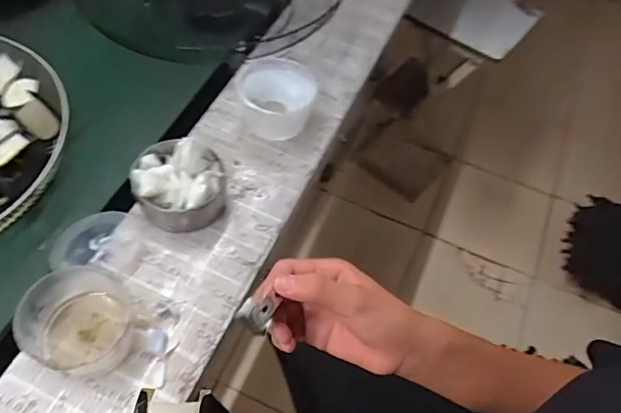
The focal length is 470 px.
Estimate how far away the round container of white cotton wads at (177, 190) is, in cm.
61.9
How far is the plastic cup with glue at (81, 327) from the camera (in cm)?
52.6
